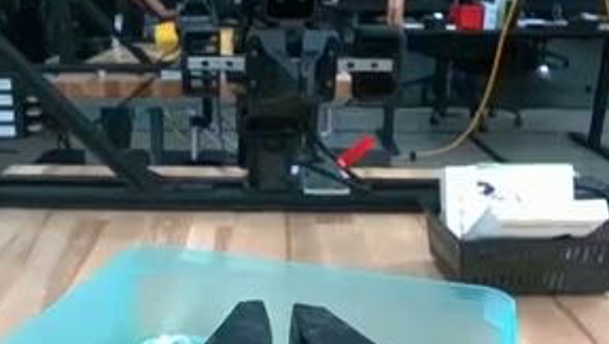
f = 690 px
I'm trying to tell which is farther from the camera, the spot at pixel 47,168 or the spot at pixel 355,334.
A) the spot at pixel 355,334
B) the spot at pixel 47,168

B)

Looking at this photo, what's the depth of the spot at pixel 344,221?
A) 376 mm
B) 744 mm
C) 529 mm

B)

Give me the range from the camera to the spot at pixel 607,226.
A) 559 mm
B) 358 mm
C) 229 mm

A)

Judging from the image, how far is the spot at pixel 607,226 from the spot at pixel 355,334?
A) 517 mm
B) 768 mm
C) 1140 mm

A)

